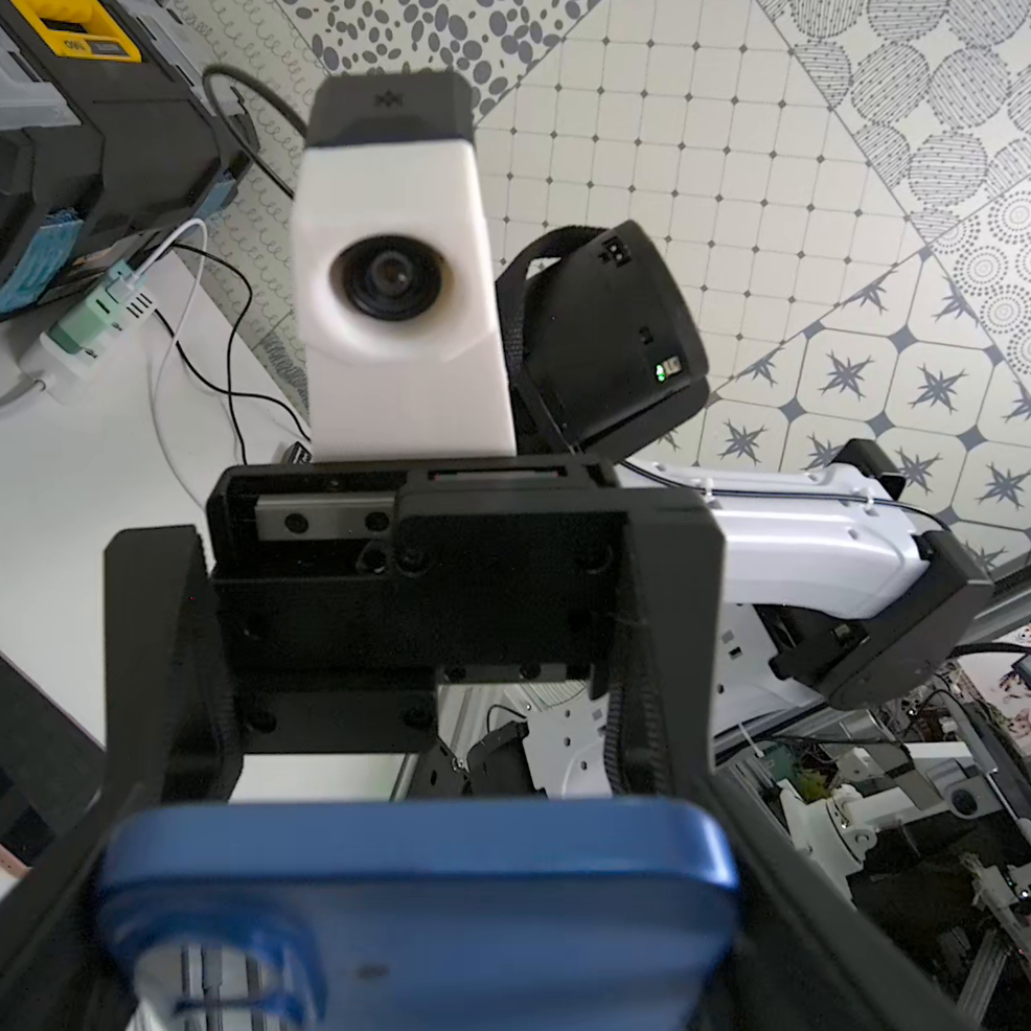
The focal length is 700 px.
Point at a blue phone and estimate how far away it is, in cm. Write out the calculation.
Pixel: (468, 926)
Edge pixels: (99, 929), (734, 929)
Size in the image = 734 - 99 = 635 px
True size: about 6.6 cm
Distance = focal length * true size / size in the image = 700 * 6.6 / 635 = 7.3 cm
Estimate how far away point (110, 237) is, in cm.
54.5
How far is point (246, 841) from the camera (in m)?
0.07
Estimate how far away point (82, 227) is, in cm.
48.5
